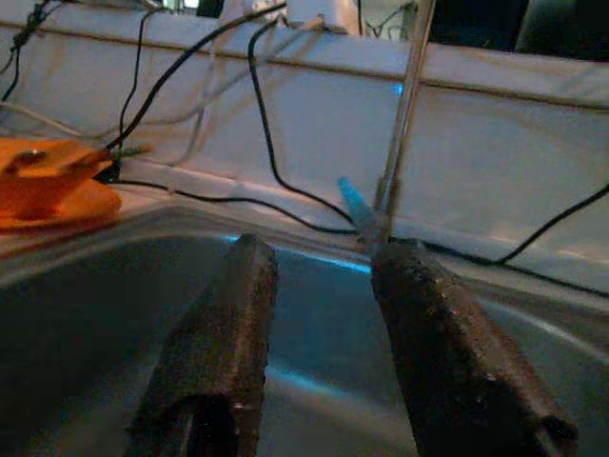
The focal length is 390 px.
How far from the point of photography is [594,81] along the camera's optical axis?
0.356 meters

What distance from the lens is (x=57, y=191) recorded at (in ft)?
1.195

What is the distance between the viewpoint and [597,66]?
0.352 metres

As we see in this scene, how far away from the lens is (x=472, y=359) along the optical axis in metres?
0.061

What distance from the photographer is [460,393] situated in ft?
0.202

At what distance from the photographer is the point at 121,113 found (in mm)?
520

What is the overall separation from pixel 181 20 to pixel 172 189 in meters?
0.218

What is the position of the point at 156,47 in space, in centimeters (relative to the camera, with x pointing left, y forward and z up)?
(19.1, 49.9, 23.3)

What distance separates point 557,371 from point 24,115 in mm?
770

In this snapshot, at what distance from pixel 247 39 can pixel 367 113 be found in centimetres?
16.8

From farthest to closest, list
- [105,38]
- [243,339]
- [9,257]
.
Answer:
[105,38]
[9,257]
[243,339]

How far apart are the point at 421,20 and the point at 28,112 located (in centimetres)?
58.5

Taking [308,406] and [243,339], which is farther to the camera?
[308,406]

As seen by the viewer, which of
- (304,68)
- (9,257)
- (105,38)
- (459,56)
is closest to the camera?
(9,257)

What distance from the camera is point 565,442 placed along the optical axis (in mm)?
53

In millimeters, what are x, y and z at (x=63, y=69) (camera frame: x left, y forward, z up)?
(351, 558, 228)

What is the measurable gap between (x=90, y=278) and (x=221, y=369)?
331 mm

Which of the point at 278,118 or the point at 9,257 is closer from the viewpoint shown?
the point at 9,257

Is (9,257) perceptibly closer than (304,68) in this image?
Yes

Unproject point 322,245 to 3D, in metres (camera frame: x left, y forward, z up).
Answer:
(-0.022, 0.433, -0.023)

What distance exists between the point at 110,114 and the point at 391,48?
0.396 metres

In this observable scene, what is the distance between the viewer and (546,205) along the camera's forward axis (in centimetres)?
40.9

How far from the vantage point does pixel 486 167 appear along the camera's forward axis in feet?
1.374
